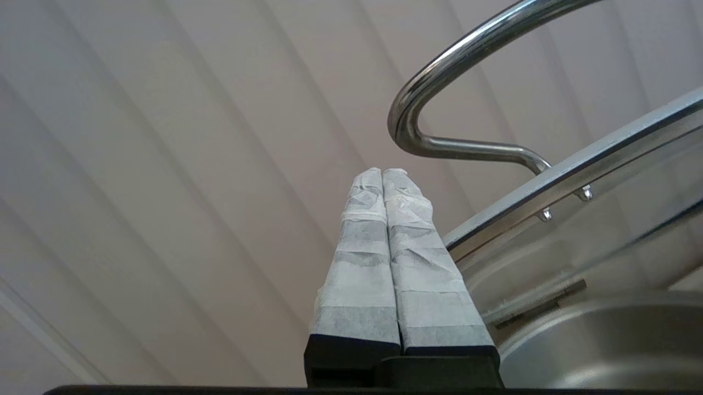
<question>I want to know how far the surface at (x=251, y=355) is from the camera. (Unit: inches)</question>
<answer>15.3</answer>
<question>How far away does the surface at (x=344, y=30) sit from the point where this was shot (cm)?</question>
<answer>29.6</answer>
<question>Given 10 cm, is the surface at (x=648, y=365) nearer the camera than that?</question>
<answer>No.</answer>
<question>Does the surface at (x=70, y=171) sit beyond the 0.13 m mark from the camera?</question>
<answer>Yes.</answer>
